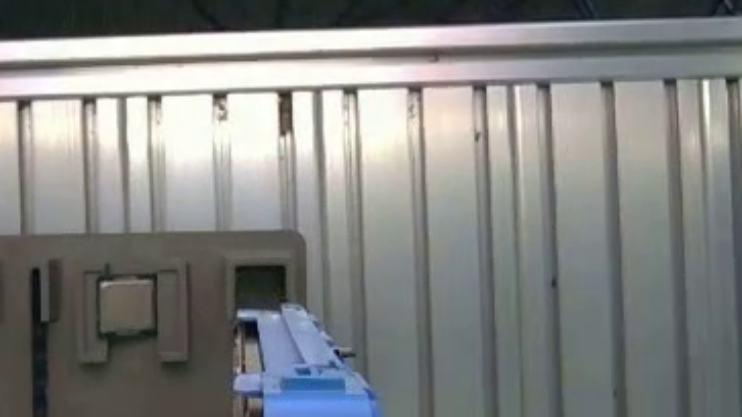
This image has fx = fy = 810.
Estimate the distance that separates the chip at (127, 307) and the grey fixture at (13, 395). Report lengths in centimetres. 8.8 cm.
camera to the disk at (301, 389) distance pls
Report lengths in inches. 5.3 in.
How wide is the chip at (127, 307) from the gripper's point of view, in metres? 0.033 m.
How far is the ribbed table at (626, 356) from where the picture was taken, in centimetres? 49.8 cm.
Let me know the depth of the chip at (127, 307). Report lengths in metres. 0.477 m.
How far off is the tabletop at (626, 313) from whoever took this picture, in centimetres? 49.9 cm.
